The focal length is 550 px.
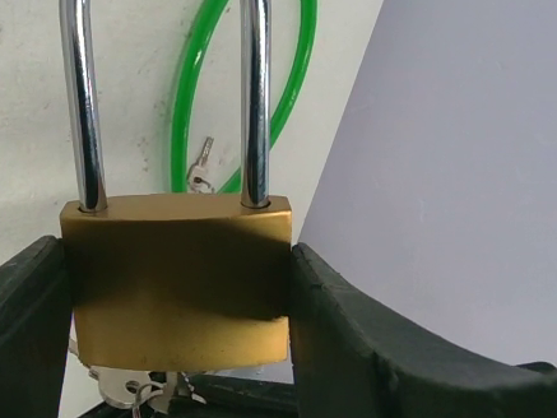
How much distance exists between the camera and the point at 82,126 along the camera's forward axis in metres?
0.123

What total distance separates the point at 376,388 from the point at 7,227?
0.269 m

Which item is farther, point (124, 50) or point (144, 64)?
point (144, 64)

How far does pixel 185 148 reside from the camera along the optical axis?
0.383 m

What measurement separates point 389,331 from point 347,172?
0.670 meters

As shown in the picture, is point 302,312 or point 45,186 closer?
point 302,312

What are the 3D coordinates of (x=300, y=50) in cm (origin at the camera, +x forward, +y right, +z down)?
(49.9, 1.8, -14.3)

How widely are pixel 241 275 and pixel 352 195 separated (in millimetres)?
627

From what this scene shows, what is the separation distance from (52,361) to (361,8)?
551 mm

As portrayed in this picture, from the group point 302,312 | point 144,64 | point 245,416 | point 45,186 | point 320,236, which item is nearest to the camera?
point 302,312

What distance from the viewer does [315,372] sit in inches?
4.10

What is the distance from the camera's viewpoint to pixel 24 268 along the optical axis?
0.109 m

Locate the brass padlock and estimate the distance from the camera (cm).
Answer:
(176,283), 13.3 cm

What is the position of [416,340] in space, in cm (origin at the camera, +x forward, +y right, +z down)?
(8.6, 2.0, 1.9)

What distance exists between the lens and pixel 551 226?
66.5cm

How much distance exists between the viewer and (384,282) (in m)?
0.756

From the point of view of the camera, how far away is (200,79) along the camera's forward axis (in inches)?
15.26

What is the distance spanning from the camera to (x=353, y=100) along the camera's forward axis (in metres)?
0.734
